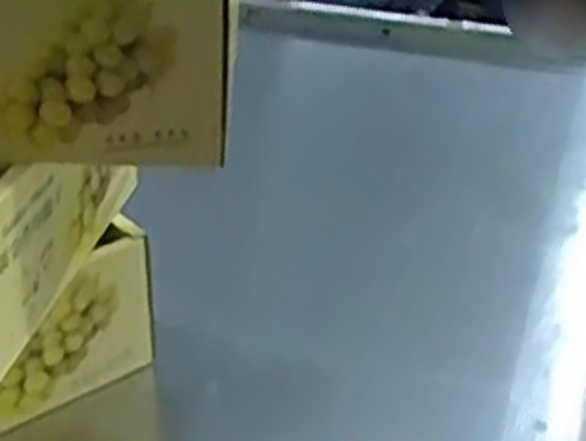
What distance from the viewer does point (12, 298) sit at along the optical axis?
60.6 centimetres

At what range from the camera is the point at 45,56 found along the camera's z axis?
22.17 inches

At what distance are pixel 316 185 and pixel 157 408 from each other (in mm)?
973

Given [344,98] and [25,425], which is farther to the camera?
[344,98]

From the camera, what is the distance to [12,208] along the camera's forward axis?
58.5 cm

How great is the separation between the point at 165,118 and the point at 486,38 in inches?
33.39

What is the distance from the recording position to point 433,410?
2.382 ft

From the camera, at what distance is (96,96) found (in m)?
0.58

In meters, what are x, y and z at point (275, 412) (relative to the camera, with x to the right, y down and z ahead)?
(-0.013, 0.136, 0.777)

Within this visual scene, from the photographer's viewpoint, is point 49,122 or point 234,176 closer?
point 49,122

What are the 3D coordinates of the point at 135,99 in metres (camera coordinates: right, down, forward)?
(-0.085, -0.065, 0.579)

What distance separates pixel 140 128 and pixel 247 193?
49.10 inches

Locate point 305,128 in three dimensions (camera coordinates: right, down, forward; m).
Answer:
(0.018, -0.140, 1.643)

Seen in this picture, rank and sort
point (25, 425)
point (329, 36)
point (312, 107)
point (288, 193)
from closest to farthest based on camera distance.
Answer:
point (25, 425), point (329, 36), point (312, 107), point (288, 193)

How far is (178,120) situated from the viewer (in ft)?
1.94

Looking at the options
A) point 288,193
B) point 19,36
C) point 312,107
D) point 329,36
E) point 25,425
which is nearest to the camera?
point 19,36

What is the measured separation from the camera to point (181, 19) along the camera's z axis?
1.802ft

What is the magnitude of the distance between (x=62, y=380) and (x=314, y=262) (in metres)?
1.15

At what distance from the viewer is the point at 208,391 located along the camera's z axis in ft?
2.60

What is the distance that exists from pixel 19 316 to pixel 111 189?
0.14 m

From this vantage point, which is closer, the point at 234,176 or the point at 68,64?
the point at 68,64

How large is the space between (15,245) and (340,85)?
96.5 centimetres

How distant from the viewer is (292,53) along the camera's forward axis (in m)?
1.54
